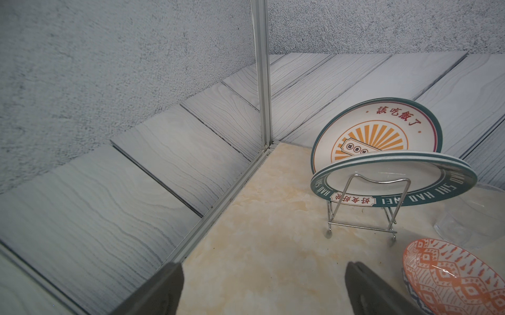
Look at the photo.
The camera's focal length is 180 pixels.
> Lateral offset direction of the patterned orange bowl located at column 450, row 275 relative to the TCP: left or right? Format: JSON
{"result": "right"}
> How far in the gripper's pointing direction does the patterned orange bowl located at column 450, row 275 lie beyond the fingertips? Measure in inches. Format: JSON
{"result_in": 4.0}
